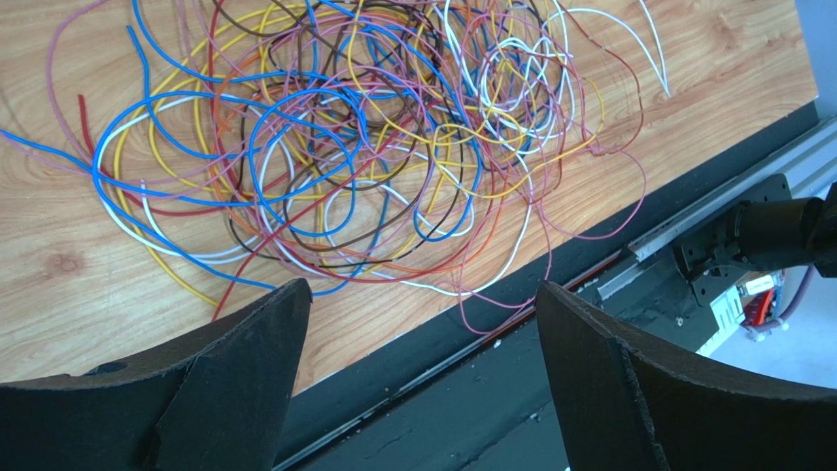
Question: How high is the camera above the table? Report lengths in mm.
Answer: approx. 258 millimeters

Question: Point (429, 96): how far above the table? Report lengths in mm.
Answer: approx. 17 millimeters

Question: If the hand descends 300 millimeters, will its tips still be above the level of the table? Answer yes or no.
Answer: no

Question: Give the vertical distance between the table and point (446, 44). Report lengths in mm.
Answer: approx. 15 millimeters

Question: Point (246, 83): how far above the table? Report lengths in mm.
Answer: approx. 0 millimeters

